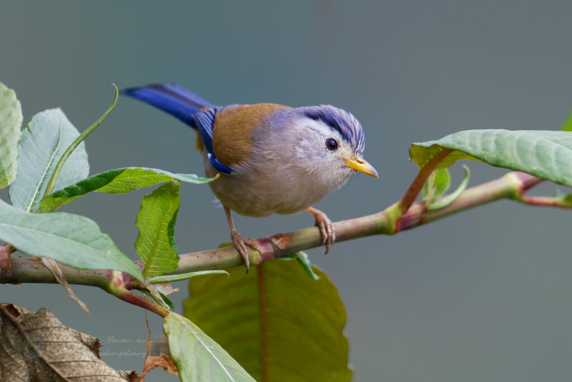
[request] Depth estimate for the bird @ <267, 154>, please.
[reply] Close to 33.2 cm.
